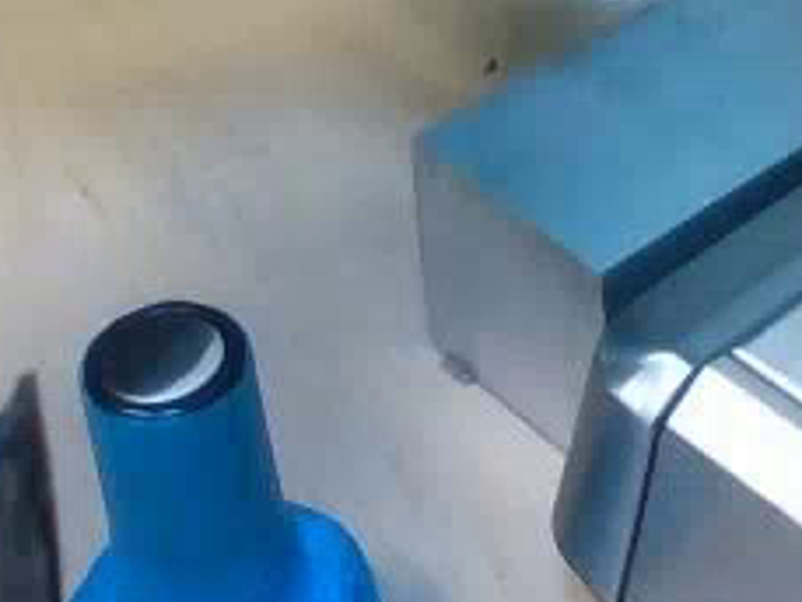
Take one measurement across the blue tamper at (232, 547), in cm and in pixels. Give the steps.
True size ~ 4.3 cm
Edges: (99, 547), (358, 547)
Size in pixels = 358 - 99 = 259 px
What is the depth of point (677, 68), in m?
0.388
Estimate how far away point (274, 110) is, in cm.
46.9
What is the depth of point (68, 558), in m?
0.369
